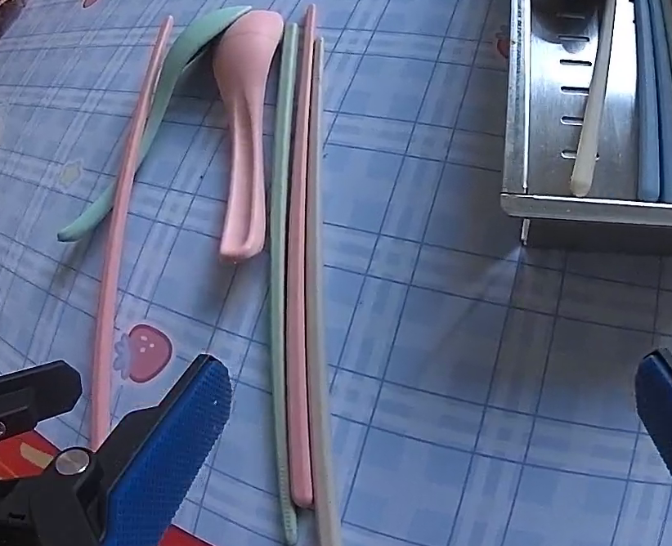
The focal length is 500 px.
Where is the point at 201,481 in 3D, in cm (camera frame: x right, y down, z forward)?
(-5.2, 7.7, 17.2)

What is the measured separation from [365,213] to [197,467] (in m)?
0.116

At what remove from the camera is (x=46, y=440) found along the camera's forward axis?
19.7 centimetres

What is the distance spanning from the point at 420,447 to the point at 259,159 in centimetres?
12.9

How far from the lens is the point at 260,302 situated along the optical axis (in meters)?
0.189

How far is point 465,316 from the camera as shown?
0.165m

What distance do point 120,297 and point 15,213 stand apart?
11.3 centimetres

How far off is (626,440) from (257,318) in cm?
13.6

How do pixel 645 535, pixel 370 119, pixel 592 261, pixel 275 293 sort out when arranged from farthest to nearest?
pixel 370 119 > pixel 275 293 > pixel 592 261 > pixel 645 535

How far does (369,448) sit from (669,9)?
23.2cm

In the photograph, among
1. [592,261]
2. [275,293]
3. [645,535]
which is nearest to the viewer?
[645,535]

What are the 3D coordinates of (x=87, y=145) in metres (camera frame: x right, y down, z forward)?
(-0.142, -0.066, 0.252)

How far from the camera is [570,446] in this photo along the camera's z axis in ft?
0.463

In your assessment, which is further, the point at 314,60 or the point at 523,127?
the point at 314,60

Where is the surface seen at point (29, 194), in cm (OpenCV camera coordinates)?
(-18.3, -3.9, 25.5)

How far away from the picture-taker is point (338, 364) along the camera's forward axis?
17.3cm

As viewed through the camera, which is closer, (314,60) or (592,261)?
(592,261)

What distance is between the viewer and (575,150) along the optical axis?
6.78 inches

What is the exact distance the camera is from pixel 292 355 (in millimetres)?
172

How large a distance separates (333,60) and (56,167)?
0.557 ft

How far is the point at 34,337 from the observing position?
0.714 feet

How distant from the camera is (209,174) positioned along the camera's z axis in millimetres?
217

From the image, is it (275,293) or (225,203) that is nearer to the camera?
(275,293)
